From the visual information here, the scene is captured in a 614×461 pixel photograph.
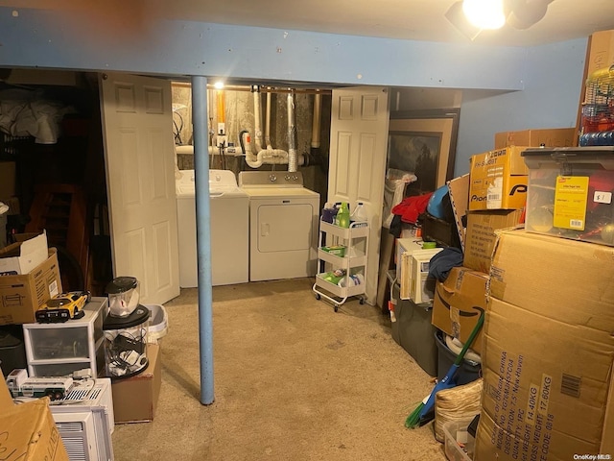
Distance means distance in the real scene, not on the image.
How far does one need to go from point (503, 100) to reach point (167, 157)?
2.44 meters

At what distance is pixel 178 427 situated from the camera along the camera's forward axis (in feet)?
7.22

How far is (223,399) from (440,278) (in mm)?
1356

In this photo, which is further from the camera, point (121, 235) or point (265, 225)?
point (265, 225)

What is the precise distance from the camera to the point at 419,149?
11.5ft

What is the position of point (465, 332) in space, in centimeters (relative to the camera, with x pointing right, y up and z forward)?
(80, -52, 226)

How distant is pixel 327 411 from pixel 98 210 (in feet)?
7.71

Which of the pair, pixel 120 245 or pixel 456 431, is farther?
pixel 120 245

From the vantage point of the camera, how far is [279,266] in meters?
4.26

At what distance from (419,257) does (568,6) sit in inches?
56.3

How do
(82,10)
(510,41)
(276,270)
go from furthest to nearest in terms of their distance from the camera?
(276,270) > (510,41) > (82,10)

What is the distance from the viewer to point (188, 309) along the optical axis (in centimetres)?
356

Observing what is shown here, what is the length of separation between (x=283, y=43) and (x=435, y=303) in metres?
1.58

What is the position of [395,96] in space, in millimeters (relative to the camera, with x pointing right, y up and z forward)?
(772, 1164, 3889)

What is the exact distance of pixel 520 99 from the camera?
2.59 metres

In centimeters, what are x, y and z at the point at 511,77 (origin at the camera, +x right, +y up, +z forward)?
(116, 86, 253)

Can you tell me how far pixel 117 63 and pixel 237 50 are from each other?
1.69 ft

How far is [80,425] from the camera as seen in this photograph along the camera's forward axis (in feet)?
5.74

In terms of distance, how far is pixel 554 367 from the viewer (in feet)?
4.58

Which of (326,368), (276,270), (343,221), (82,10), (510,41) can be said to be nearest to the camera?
(82,10)

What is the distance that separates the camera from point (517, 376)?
1.51 metres

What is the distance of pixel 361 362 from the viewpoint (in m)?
2.85

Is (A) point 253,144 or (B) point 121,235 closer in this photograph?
(B) point 121,235
